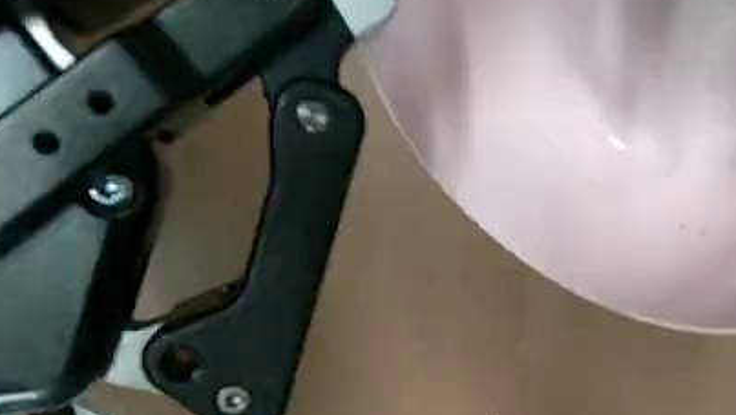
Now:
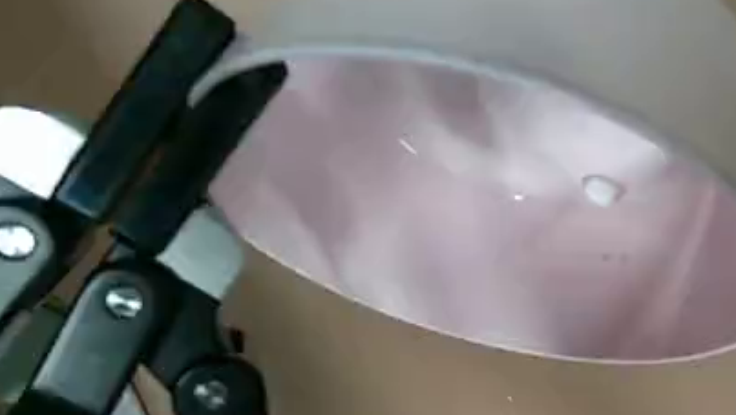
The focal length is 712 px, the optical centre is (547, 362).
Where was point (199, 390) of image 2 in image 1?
[302, 109]
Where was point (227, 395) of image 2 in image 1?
[329, 121]
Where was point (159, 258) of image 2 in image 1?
out of view
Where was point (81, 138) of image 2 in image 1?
out of view
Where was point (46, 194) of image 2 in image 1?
out of view
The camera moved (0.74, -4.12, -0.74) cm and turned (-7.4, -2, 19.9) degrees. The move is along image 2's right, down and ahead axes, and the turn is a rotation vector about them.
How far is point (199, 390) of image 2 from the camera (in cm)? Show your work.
Match in image 1: (302, 109)
Lens distortion: small
With the camera's turn undone = (302, 109) rotated by (7.4, 2, -19.9) degrees = (229, 106)
Shift in y = 106 − 390 = -284 px
Pixels from centre = 106 − 362 = -256 px
Depth = (focal length × move down − pixels from centre × move ahead) / shift = (712 × (-4.12) − (-256) × (-0.74)) / (-284) = (-2933.44 − 189.44) / (-284) = -3122.88 / (-284) = 11.0 cm
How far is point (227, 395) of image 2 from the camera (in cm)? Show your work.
Match in image 1: (329, 121)
Lens distortion: small
With the camera's turn undone = (329, 121) rotated by (7.4, 2, -19.9) degrees = (259, 109)
Shift in y = 109 − 395 = -286 px
Pixels from centre = 109 − 362 = -253 px
Depth = (focal length × move down − pixels from centre × move ahead) / shift = (712 × (-4.12) − (-253) × (-0.74)) / (-286) = (-2933.44 − 187.22) / (-286) = -3120.66 / (-286) = 10.9 cm
